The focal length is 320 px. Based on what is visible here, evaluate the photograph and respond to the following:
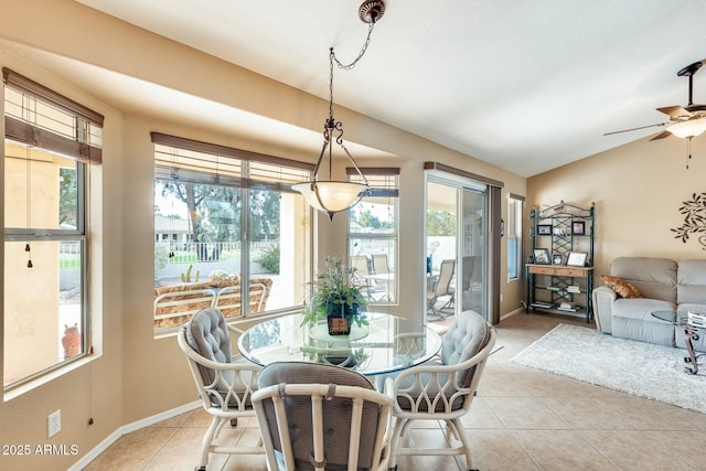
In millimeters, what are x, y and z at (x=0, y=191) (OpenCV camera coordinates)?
(-1672, -209, 1512)

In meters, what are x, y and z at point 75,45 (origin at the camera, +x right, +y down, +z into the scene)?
(-1.41, -0.97, 1.62)

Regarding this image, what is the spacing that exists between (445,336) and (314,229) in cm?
178

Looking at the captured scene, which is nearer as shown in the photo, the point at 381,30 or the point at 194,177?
the point at 381,30

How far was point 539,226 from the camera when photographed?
234 inches

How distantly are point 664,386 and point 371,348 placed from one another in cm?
306

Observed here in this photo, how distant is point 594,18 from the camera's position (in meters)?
2.10

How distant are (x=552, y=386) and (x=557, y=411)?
503 millimetres

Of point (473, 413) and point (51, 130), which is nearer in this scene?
point (51, 130)

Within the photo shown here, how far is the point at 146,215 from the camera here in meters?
2.39

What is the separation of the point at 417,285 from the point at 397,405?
1997 mm

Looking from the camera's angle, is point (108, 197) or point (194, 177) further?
point (194, 177)

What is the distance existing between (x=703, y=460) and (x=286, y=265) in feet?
11.1

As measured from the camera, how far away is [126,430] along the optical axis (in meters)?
2.28

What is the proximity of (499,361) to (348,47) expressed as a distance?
11.7 feet

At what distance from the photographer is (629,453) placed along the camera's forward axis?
2.11 m

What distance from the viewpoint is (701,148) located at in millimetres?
4648

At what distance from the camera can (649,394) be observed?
2869 mm

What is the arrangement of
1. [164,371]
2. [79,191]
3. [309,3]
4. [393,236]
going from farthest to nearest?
[393,236], [164,371], [79,191], [309,3]

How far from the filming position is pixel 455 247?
480 cm

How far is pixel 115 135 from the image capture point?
7.30ft

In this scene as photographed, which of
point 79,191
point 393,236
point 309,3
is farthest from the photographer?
point 393,236

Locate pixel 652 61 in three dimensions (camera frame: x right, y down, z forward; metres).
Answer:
(2.58, -1.50, 2.74)
